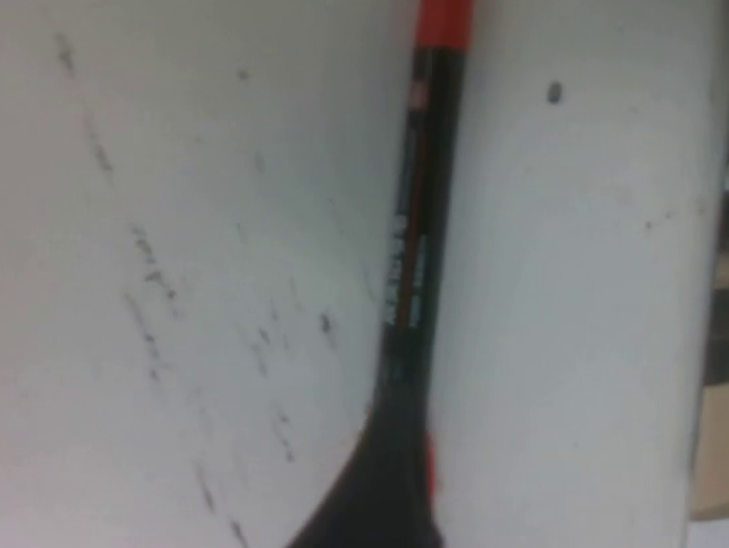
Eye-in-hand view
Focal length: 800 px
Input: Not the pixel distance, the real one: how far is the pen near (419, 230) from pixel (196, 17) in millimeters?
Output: Measured point to point, the pen near (419, 230) and pixel (196, 17) are 52 millimeters apart.
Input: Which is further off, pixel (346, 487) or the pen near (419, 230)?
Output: Between pixel (346, 487) and the pen near (419, 230), the greater distance from the camera belongs to the pen near (419, 230).
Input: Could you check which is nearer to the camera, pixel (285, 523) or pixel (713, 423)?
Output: In the depth comparison of pixel (285, 523) and pixel (713, 423), the closer one is pixel (285, 523).
